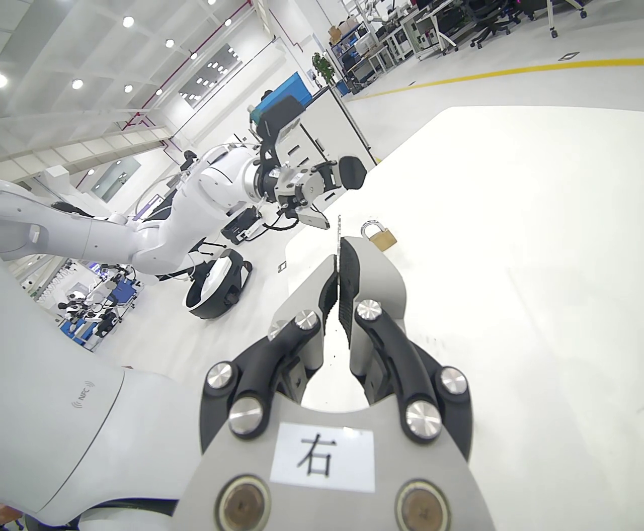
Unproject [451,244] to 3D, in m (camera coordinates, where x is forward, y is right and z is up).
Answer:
(0.328, 0.171, 0.014)

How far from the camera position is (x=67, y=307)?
12.174 feet

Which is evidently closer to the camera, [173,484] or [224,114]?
[173,484]

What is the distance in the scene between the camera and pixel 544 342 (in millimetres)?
193

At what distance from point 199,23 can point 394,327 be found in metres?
6.72

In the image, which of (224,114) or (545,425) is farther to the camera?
(224,114)

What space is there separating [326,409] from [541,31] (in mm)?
3964

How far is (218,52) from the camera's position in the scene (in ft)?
16.69

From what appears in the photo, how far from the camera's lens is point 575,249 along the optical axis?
223 millimetres

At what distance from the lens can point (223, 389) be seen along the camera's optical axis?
6.6 cm

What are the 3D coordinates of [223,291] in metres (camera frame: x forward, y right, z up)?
(2.403, -1.032, -0.374)

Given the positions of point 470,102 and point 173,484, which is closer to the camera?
point 173,484

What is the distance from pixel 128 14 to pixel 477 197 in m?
5.27

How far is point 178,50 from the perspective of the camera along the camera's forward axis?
4528 millimetres

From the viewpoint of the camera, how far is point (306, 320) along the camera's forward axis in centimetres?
8.7

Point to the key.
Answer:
(340, 228)

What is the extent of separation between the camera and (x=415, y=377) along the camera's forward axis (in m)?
0.07

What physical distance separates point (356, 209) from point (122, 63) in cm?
571.0
